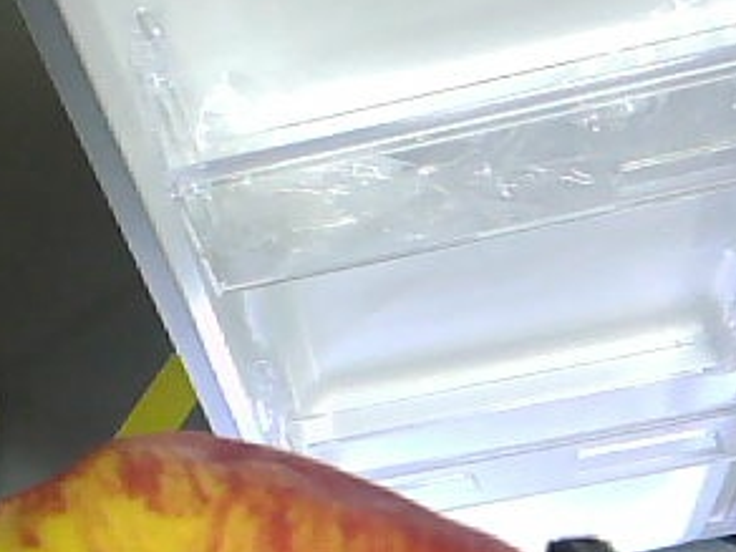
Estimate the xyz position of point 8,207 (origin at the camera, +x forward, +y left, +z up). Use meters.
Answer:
(1.427, 0.420, 0.080)

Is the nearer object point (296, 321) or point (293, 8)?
point (293, 8)

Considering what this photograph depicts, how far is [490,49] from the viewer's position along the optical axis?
0.52m

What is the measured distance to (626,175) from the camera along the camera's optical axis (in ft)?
1.64

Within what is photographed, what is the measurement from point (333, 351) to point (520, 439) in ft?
0.38

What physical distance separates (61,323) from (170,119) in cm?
90.3

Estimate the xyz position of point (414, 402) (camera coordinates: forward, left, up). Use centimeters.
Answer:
(76.0, -2.8, -7.7)

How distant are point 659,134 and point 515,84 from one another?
66 mm

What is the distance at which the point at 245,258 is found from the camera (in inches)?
18.76

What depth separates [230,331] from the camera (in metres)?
0.62

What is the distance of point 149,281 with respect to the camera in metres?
0.61

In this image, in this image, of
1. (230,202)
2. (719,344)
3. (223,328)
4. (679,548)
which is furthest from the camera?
(679,548)

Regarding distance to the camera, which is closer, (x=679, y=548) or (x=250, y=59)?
(x=250, y=59)

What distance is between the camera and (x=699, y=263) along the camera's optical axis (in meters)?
0.70

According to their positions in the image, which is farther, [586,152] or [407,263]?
[407,263]

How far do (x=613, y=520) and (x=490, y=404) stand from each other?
0.26 meters

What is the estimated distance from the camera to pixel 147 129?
0.47 metres

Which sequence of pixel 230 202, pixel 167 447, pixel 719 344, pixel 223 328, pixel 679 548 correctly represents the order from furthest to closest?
pixel 679 548 > pixel 719 344 > pixel 223 328 > pixel 230 202 > pixel 167 447

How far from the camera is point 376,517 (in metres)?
0.10

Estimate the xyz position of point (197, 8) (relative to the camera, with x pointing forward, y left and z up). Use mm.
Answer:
(462, 63, 99)

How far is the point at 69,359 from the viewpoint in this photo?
1305mm

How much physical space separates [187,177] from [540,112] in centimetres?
13.4

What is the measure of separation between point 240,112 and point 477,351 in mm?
300
